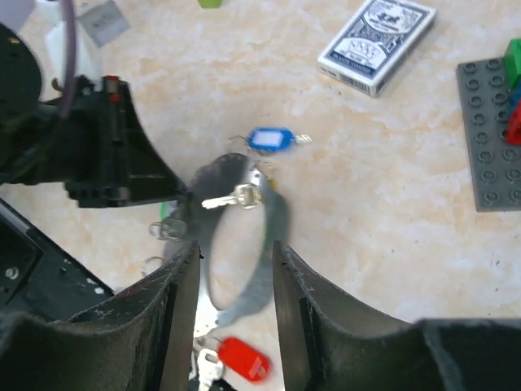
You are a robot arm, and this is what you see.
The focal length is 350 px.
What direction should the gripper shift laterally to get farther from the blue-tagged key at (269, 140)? left
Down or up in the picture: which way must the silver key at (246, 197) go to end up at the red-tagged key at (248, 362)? down
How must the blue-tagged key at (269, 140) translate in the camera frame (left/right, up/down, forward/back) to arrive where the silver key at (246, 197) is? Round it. left by 2 centimeters / down by 5 centimeters / back by 0 centimeters
